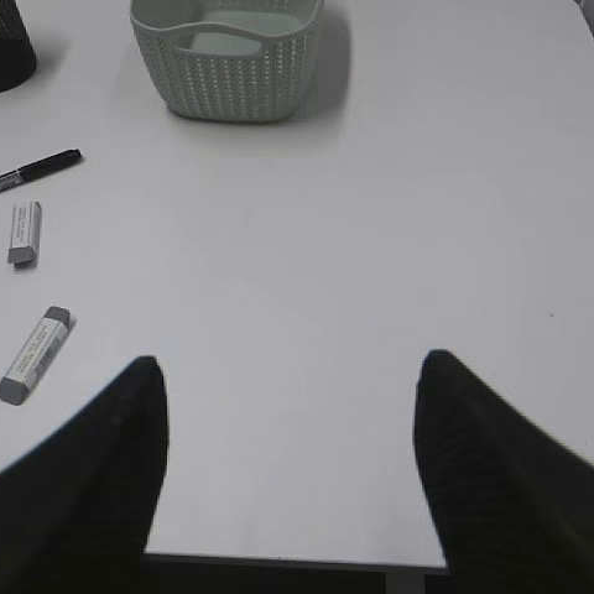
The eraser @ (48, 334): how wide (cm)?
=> 1.9
